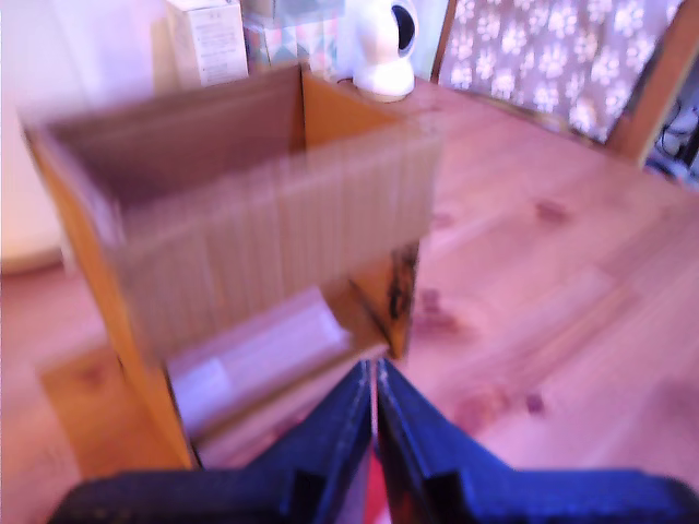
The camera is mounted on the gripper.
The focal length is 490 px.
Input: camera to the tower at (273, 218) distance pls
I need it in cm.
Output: roughly 18.2 centimetres
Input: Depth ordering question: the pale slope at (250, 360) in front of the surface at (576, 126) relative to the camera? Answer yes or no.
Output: yes
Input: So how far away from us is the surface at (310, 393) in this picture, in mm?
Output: roughly 302 millimetres
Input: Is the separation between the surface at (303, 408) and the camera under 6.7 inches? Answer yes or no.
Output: no
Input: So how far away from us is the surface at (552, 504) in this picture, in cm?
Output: roughly 5.4 centimetres
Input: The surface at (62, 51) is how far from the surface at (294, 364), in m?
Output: roughly 0.286 metres
